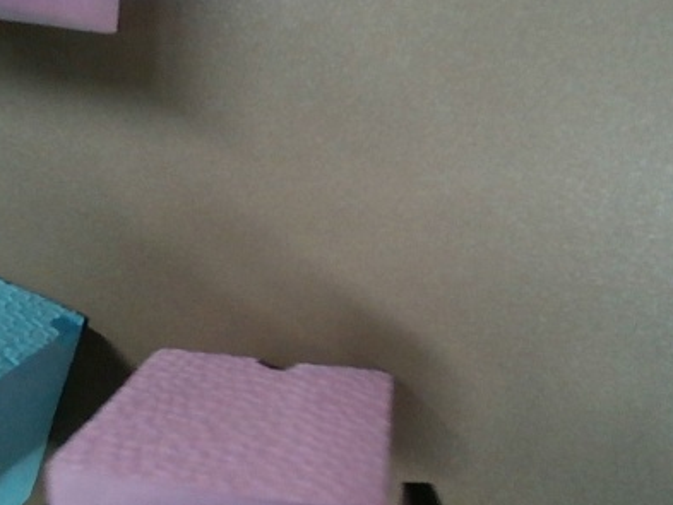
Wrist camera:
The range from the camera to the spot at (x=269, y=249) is 160 millimeters.
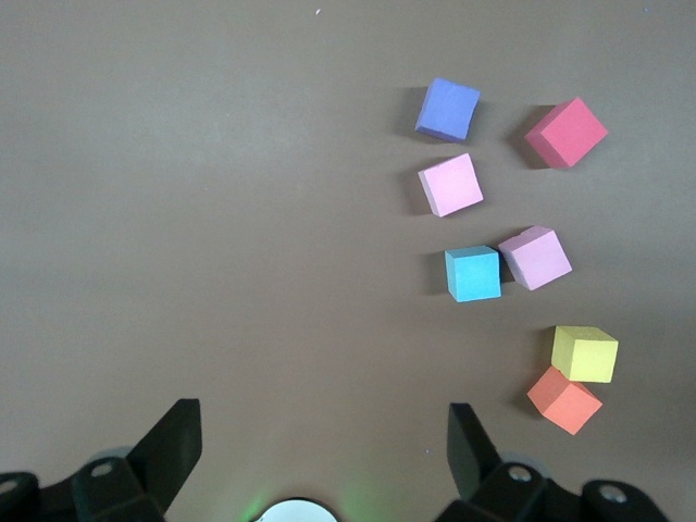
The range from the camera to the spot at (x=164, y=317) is 642 millimeters.
